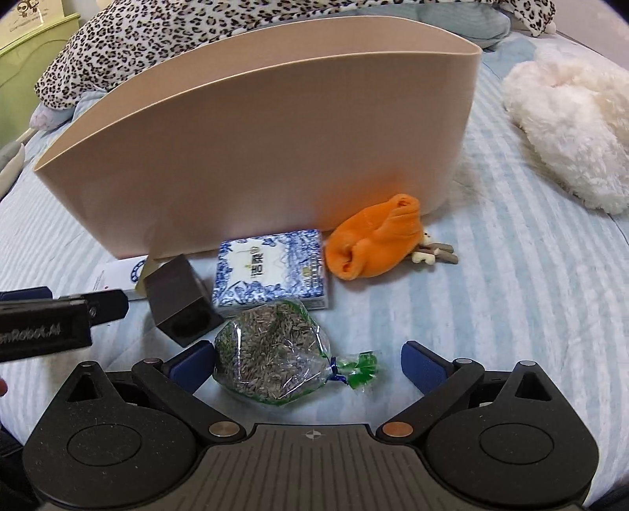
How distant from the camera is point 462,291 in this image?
15.7 cm

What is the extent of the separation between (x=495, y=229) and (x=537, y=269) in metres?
0.041

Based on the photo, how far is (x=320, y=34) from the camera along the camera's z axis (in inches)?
8.43

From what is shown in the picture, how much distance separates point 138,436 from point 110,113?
29.4cm

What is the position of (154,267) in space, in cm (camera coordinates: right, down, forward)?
(-11.4, -0.7, 19.1)

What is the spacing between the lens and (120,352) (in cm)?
16.4

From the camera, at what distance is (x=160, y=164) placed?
12.3 centimetres

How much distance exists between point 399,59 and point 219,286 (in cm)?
14.3

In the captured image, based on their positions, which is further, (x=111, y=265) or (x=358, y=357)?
(x=111, y=265)

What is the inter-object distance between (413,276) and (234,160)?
0.118m

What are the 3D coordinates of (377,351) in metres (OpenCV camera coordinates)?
(0.034, 0.039, 0.148)

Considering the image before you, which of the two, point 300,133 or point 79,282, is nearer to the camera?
point 300,133

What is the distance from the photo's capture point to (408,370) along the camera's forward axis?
12.8cm

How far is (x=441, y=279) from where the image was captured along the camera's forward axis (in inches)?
6.45

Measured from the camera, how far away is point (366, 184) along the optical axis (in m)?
0.151

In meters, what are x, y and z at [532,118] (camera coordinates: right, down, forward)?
(0.180, -0.129, 0.164)

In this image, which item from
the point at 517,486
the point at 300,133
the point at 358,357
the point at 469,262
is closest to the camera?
the point at 517,486

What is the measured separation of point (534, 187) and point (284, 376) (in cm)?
24.6

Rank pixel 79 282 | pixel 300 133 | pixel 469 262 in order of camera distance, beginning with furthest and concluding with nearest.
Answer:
pixel 79 282 > pixel 469 262 > pixel 300 133

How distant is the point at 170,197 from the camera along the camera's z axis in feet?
0.470

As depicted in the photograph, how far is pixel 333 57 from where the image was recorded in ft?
0.295

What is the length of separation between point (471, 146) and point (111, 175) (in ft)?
0.933

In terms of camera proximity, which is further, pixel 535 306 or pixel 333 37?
pixel 333 37
